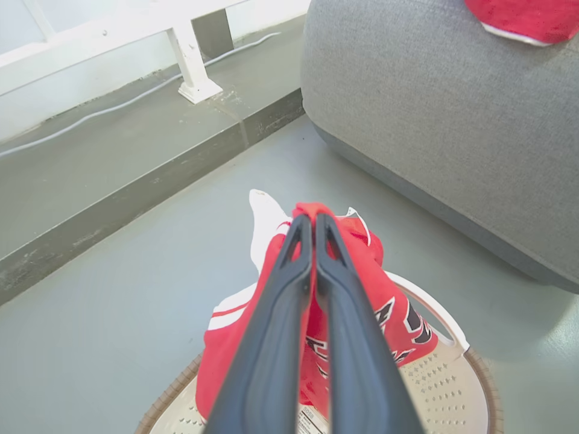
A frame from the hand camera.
Operator: Distance from camera: which is greater, the seat at pixel column 490, row 150 or the ledge at pixel column 98, row 199?
Robot: ledge
Operator: How much depth separates the point at column 522, row 114 from the point at column 361, row 119? Report lengths in centimetres. Digits only.
Robot: 15.0
Operator: what depth is the point at column 82, row 94 at
Report lengths in centimetres. Digits only.
Robot: 67.5
Operator: Which is the more distant of the point at column 168, row 81 and the point at column 417, row 37?
Robot: point at column 168, row 81
Operator: How far does the point at column 406, row 116 lie from the point of view of this shot? Report lengths in centimetres. Digits only.
Robot: 35.3
